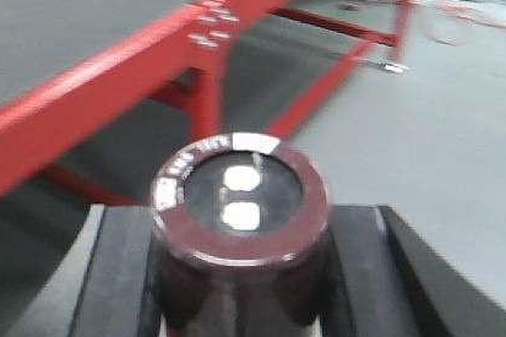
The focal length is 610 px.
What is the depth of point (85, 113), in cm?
77.0
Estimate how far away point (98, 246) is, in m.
0.101
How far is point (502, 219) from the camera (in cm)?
187.0
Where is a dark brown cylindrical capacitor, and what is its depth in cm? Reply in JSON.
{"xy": [238, 202], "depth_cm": 9.9}
